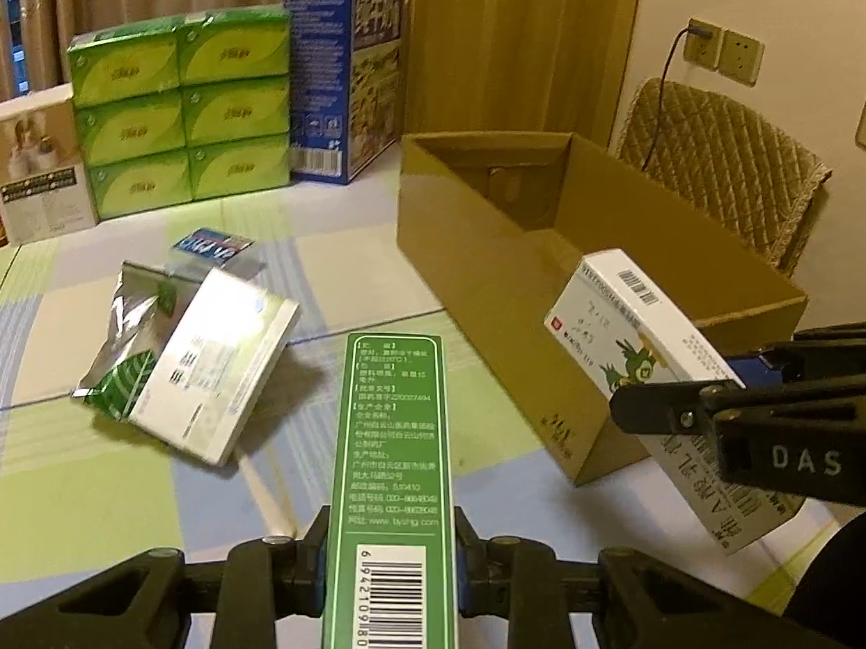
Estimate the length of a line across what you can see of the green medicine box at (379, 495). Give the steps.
Physical size ≈ 2.8 cm
Endpoints: (331, 495), (452, 495)
Size in pixels = 452 − 331 = 121 px
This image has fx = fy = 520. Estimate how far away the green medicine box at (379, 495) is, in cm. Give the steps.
Depth = focal length × physical size ÷ size in pixels = 520 × 2.8 ÷ 121 = 12.0 cm
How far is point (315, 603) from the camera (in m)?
0.099
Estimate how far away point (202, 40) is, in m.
0.454
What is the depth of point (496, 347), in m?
0.389
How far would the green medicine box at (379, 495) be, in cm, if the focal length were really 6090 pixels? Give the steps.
Depth = focal length × physical size ÷ size in pixels = 6090 × 2.8 ÷ 121 = 140.9 cm
